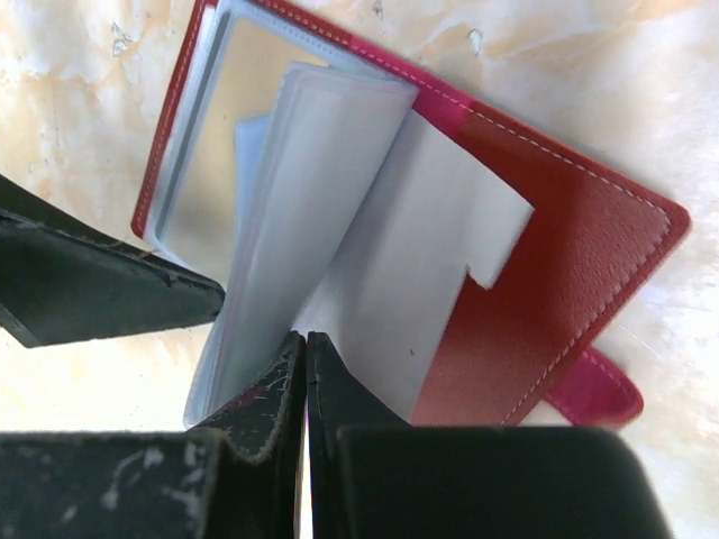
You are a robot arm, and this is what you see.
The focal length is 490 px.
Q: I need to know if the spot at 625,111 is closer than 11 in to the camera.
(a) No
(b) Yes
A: b
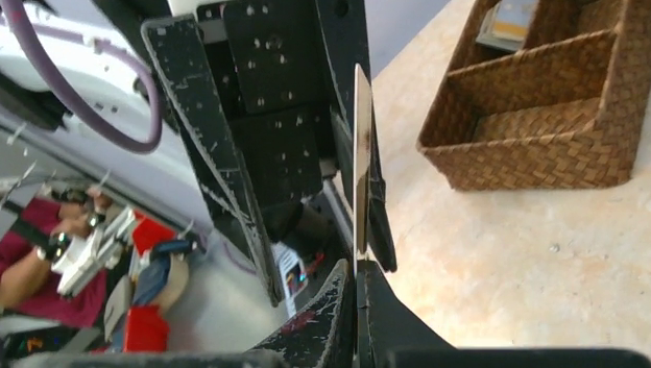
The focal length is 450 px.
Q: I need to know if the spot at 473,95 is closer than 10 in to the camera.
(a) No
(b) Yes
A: a
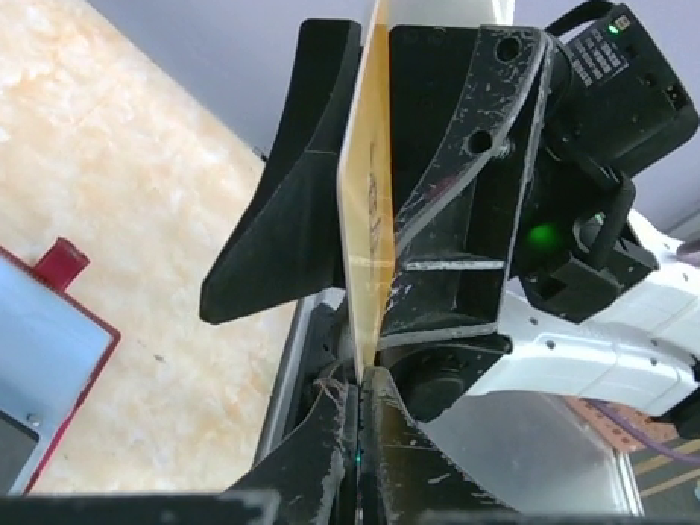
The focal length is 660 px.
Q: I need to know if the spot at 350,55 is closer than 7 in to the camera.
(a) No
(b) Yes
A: a
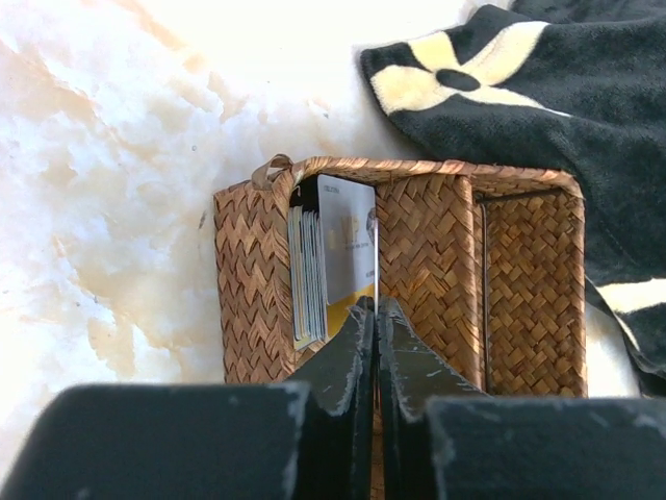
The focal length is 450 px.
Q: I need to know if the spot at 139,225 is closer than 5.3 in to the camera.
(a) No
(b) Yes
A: a
